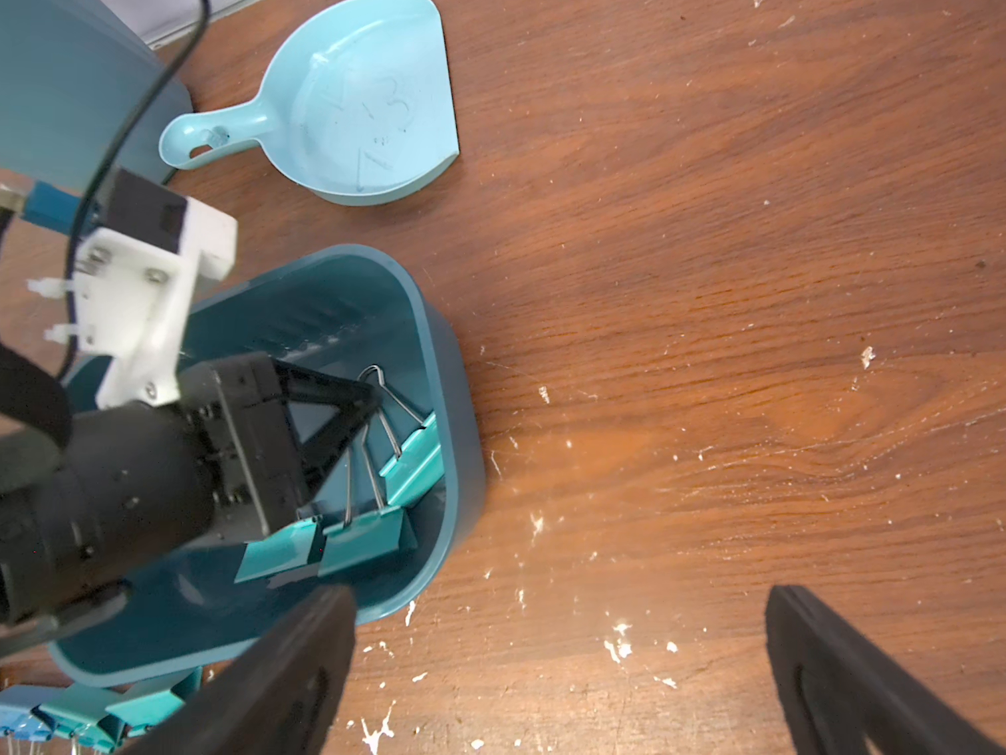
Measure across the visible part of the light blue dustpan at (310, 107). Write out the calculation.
Actual size ~ 20.0 cm
Opposite edges: (166, 128), (450, 88)
Size in the image = sqrt((450 - 166)**2 + (128 - 88)**2) = 287 px
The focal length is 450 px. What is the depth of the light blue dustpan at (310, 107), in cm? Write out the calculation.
Distance = focal length * actual size / size in the image = 450 * 20.0 / 287 = 31.4 cm
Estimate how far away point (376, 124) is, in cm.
32.0
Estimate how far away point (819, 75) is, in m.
0.261
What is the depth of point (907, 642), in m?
0.204
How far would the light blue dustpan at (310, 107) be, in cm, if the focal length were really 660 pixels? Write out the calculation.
Distance = focal length * actual size / size in the image = 660 * 20.0 / 287 = 46.0 cm
